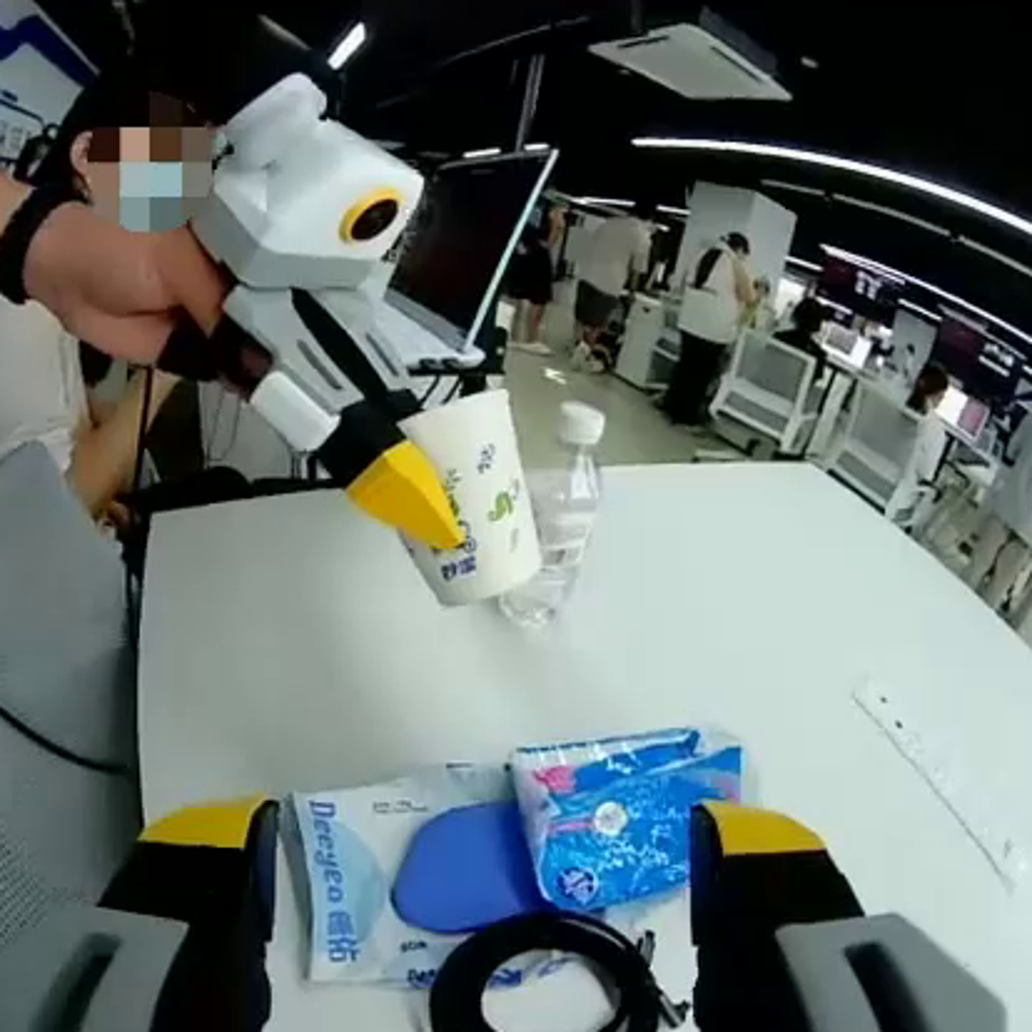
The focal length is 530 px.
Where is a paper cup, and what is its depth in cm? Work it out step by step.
Pixel: (464, 434)
Opposite edges: (443, 408), (483, 596)
Span in the image = √((483 − 443)² + (596 − 408)²) = 192 px
True span ≈ 8.0 cm
Depth = focal length × true span ÷ span in the image = 530 × 8.0 ÷ 192 = 22.1 cm
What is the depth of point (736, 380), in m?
2.49
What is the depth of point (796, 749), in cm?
34.6
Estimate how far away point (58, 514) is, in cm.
30.6
